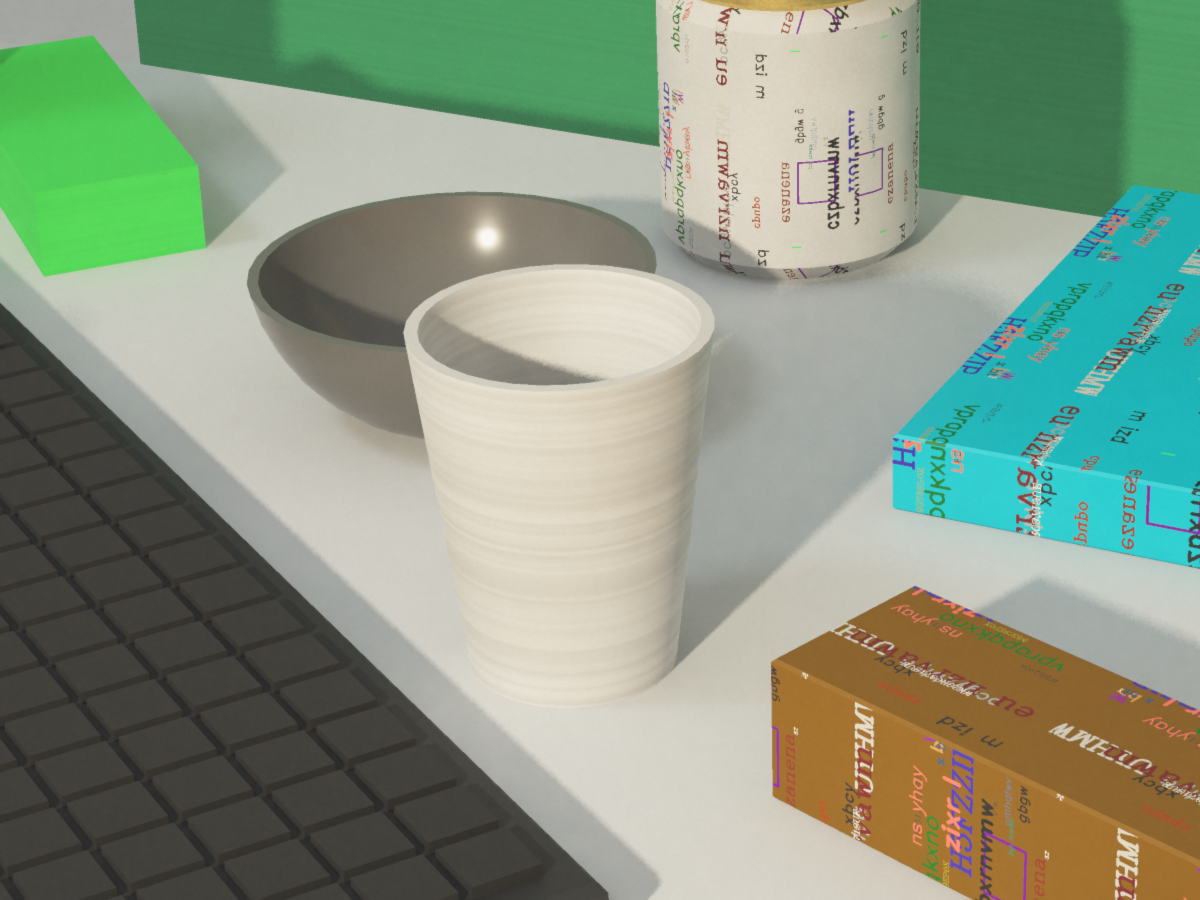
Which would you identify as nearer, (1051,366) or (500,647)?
(500,647)

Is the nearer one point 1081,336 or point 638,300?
point 638,300

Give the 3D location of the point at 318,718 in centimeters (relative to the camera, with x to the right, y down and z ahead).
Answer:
(-6.1, 5.8, 69.3)

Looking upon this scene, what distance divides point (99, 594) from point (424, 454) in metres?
0.126

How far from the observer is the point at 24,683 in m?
0.710

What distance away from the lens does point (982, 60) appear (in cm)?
118.2

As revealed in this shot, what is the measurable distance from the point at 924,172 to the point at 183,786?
0.609 meters

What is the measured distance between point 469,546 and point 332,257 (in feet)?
0.654

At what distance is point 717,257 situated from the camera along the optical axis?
94.0 cm

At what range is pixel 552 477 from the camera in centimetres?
69.1

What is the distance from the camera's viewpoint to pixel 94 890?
0.635 m

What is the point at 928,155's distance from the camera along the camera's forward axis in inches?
47.62

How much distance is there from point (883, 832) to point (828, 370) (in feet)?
0.793

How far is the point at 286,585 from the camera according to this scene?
75.3cm

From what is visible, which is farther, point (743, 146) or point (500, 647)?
point (743, 146)

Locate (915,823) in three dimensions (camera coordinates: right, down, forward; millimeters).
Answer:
(65, 77, 656)

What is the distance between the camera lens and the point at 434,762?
67.4cm

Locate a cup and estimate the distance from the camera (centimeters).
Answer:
[565,470], 69.0 centimeters
